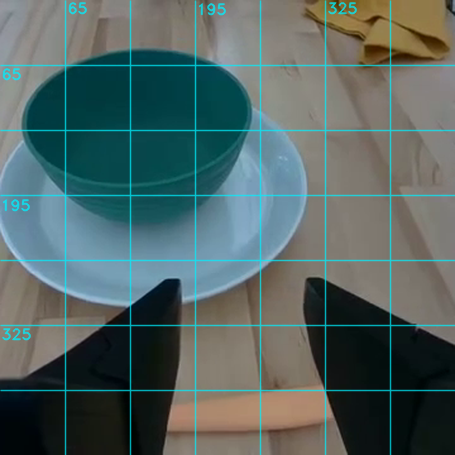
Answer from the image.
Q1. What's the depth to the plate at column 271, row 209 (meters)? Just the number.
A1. 0.304

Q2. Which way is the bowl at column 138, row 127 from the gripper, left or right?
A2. left

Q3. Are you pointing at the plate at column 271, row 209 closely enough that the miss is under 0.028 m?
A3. nope

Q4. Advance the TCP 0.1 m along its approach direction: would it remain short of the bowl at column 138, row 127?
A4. yep

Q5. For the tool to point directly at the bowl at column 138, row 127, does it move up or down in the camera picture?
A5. up

